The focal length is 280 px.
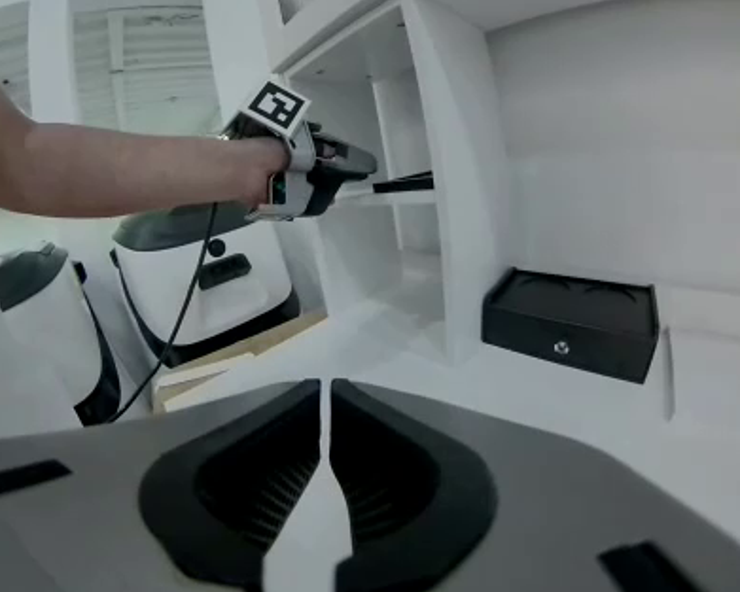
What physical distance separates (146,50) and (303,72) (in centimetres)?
258.5

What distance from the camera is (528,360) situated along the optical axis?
1.308ft

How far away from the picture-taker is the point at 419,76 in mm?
259

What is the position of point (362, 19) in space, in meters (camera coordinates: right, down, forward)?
(0.002, -0.343, 0.261)

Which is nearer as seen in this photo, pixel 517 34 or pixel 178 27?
pixel 517 34

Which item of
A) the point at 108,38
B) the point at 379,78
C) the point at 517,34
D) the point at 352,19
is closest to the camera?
the point at 352,19

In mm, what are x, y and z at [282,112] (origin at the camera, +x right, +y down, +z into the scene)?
(-93, -201, 264)

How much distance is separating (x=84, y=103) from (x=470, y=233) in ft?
12.229

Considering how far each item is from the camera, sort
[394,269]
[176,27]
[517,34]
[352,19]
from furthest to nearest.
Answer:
[176,27]
[394,269]
[517,34]
[352,19]

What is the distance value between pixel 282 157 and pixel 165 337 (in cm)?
69.5

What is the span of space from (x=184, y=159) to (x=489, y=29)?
49.8 centimetres

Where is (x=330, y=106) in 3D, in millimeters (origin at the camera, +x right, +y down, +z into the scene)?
(-68, -355, 462)

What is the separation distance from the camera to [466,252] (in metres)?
0.368

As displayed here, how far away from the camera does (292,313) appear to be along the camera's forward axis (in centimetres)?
98.1

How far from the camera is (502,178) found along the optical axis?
43.1cm

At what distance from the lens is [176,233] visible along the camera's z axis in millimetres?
650

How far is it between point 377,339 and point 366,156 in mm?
304

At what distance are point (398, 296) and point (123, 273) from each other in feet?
2.654

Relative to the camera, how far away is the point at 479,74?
1.108 feet

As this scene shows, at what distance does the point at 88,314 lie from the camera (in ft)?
1.977

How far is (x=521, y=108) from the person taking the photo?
382mm

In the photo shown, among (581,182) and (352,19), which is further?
(581,182)

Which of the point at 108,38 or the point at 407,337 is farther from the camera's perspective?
the point at 108,38
